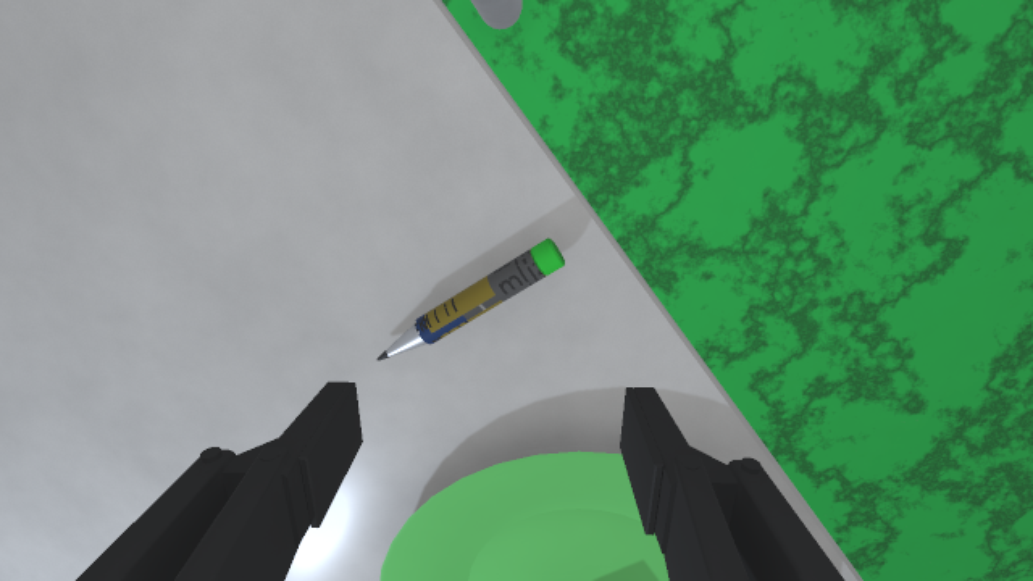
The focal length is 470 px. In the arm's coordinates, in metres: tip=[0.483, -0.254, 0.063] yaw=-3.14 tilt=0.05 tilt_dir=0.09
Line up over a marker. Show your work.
Marker: at (480, 297)
Spot straight below the gripper: (511, 308)
Error right in the image ≈ -0.014 m
Error up in the image ≈ 0.012 m
Image right, in the arm's axes = (cos(yaw), sin(yaw)) = (cos(-3.14), sin(-3.14)) = (-1.000, -0.002)
Image up, in the arm's axes = (-sin(yaw), cos(yaw)) = (0.002, -1.000)
Move = error right * image right + error up * image up = -0.014 * (-1.000, -0.002) + 0.012 * (0.002, -1.000) = (0.014, -0.012) m
Target = tip + move = (0.483, -0.254) + (0.014, -0.012) = (0.497, -0.266) m
Distance to move = sqrt(0.014^2 + (-0.012)^2) = 0.018 m
Lined up before moving (within 0.02 m)? 0.018 < 0.02, so yes
